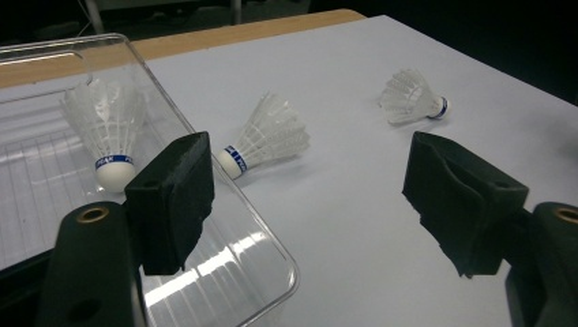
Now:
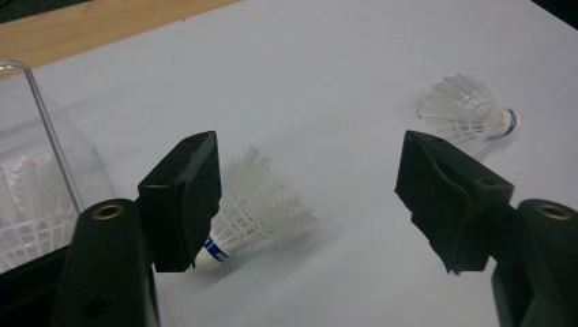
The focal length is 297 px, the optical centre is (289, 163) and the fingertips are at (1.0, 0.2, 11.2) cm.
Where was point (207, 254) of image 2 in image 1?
[233, 159]
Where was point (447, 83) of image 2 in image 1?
[396, 80]
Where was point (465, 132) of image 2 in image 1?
[414, 116]
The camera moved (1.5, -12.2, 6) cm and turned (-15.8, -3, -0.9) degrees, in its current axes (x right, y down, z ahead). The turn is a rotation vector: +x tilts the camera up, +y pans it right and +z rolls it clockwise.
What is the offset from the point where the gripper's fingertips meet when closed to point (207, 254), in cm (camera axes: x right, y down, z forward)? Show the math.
In image 1: (233, 159)
Lens distortion: small
Corrected for the turn = (233, 159) rotated by (15.8, 3, 0.9) degrees = (248, 74)
Parallax in y = 74 - 254 = -180 px
Pixels from centre = 74 - 163 = -89 px
Depth = (focal length · move down - pixels from centre · move ahead) / parallax = (297 · (-12.2) - (-89) · 6) / (-180) = (-3623.4 - (-534)) / (-180) = -3089.4 / (-180) = 17.2 cm
Right of the camera = (x - centre x) · depth / focal length = (207 - 289) · 17.2 / 297 = -4.7 cm
Down from the camera = (y - centre y) · depth / focal length = (254 - 163) · 17.2 / 297 = 5.3 cm
Offset = (right, down, depth) - fingertips = (-4.7, 5.3, 17.2) - (1.0, 0.2, 11.2) = (-5.7, 5.1, 6.0) cm
Would the fingertips close on that exact spot? no
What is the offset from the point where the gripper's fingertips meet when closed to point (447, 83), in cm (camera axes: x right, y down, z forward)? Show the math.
In image 1: (396, 80)
Lens distortion: small
Corrected for the turn = (396, 80) rotated by (15.8, 3, 0.9) degrees = (431, -19)
Parallax in y = -19 - 83 = -102 px
Pixels from centre = -19 - 163 = -182 px
Depth = (focal length · move down - pixels from centre · move ahead) / parallax = (297 · (-12.2) - (-182) · 6) / (-102) = (-3623.4 - (-1092)) / (-102) = -2531.4 / (-102) = 24.8 cm
Right of the camera ≈ 13.4 cm
Down from the camera ≈ -6.7 cm
Offset = (right, down, depth) - fingertips = (13.4, -6.7, 24.8) - (1.0, 0.2, 11.2) = (12.4, -6.9, 13.6) cm
Would the fingertips close on that exact spot? no
